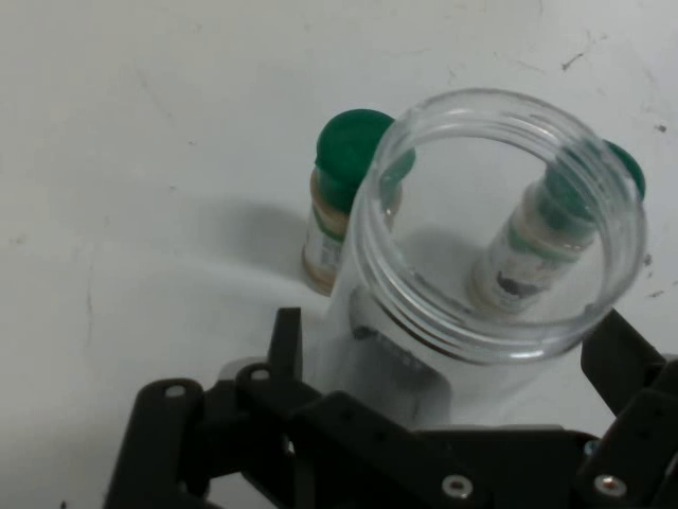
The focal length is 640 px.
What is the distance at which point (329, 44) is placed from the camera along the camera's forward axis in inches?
15.86

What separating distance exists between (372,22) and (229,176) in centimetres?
15.0

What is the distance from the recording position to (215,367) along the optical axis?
0.30 m

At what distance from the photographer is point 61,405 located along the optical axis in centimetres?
28.2

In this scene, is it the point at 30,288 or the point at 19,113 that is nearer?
the point at 30,288

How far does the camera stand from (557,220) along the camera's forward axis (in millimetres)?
254

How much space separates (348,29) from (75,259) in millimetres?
220

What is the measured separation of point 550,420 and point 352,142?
0.541ft

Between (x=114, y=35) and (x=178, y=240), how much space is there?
0.15m

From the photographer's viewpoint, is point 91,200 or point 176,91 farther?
point 176,91

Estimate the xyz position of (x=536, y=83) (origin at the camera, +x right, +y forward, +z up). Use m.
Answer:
(0.124, 0.406, 0.107)

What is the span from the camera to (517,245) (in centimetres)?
27.9

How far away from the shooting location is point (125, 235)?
1.065 feet

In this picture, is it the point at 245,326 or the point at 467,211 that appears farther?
the point at 467,211

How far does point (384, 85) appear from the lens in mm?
391

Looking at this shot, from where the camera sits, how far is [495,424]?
299mm

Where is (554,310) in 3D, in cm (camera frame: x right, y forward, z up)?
(10.8, 32.3, -2.8)
